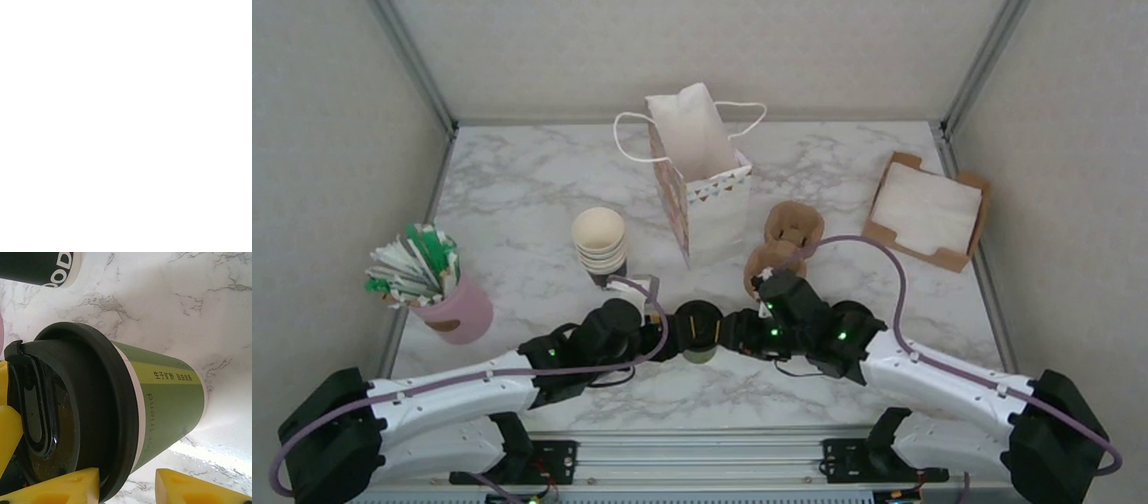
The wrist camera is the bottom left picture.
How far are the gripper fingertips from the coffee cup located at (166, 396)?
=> It measures 45 millimeters.
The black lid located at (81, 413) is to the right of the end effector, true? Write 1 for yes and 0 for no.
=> 0
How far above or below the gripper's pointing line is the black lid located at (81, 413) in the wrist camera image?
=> Roughly 30 millimeters up.
